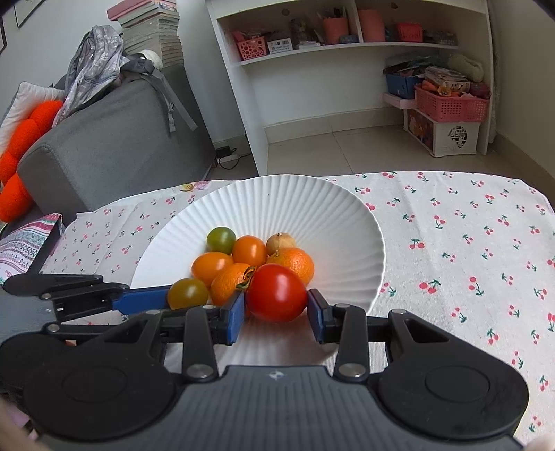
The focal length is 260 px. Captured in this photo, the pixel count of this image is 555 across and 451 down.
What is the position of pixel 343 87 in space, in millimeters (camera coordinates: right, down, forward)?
(321, -696, 1038)

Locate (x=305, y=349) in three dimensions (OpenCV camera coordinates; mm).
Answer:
(17, 65, 137)

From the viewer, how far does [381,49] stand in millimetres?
882

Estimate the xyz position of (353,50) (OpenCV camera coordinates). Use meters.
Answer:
(0.352, -0.833, 0.905)

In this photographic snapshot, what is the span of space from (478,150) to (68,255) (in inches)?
53.85

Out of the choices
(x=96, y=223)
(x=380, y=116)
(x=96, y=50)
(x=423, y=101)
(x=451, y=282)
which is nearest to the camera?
(x=451, y=282)

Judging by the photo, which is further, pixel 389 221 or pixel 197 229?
pixel 197 229

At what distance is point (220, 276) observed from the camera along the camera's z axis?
0.179 metres

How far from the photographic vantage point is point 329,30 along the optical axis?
2.522 feet

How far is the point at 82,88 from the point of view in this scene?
43.7cm

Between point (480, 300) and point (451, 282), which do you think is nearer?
point (480, 300)

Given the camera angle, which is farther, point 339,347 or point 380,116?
point 380,116

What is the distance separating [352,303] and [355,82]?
3.932ft

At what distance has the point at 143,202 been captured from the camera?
0.377 m

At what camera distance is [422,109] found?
81.8 centimetres

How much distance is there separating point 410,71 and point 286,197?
100.1cm

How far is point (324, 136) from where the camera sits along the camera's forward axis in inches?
45.56

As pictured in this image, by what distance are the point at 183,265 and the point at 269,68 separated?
1.079m

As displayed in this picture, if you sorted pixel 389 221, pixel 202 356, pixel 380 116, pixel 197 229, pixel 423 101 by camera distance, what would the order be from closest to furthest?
pixel 202 356 → pixel 389 221 → pixel 197 229 → pixel 423 101 → pixel 380 116

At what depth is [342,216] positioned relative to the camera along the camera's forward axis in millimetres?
209

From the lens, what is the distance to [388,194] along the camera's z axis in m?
0.260

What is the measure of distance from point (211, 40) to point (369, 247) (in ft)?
3.733

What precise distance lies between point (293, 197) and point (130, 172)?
1.657ft
